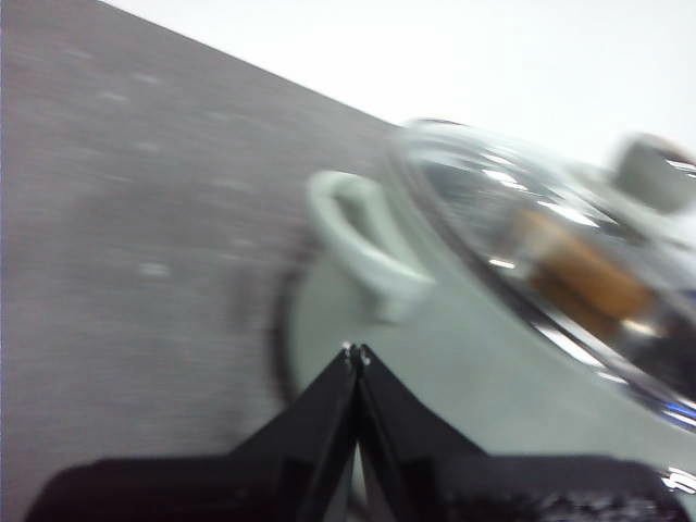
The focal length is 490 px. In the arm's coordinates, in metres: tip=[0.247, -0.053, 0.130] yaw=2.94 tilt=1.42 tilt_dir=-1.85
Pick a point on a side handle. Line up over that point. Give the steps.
Side handle: pixel (365, 255)
Spot straight below the gripper: below the picture
Error right in the picture ≈ 0.002 m
Error up in the picture ≈ 0.056 m
Picture right, in the arm's axes = (cos(yaw), sin(yaw)) = (cos(2.94), sin(2.94)) = (-0.980, 0.200)
Picture up, in the arm's axes = (-sin(yaw), cos(yaw)) = (-0.200, -0.980)
Move = error right × picture right + error up × picture up = 0.002 × (-0.980, 0.200) + 0.056 × (-0.200, -0.980) = (-0.013, -0.054) m
Goal = tip + move = (0.247, -0.053) + (-0.013, -0.054) = (0.234, -0.107) m
Distance to move = √((-0.013)² + (-0.054)²) = 0.056 m
Lined up already (within 0.02 m)? 0.056 ≥ 0.02, so no
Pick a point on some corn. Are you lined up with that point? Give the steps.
Corn: pixel (583, 266)
Spot straight below the gripper: below the picture
Error right in the picture ≈ 0.103 m
Error up in the picture ≈ 0.091 m
Picture right, in the arm's axes = (cos(yaw), sin(yaw)) = (cos(2.94), sin(2.94)) = (-0.980, 0.200)
Picture up, in the arm's axes = (-sin(yaw), cos(yaw)) = (-0.200, -0.980)
Move = error right × picture right + error up × picture up = 0.103 × (-0.980, 0.200) + 0.091 × (-0.200, -0.980) = (-0.119, -0.069) m
Goal = tip + move = (0.247, -0.053) + (-0.119, -0.069) = (0.128, -0.122) m
Distance to move = √((-0.119)² + (-0.069)²) = 0.138 m
Lined up (within 0.02 m)? 0.138 ≥ 0.02, so no
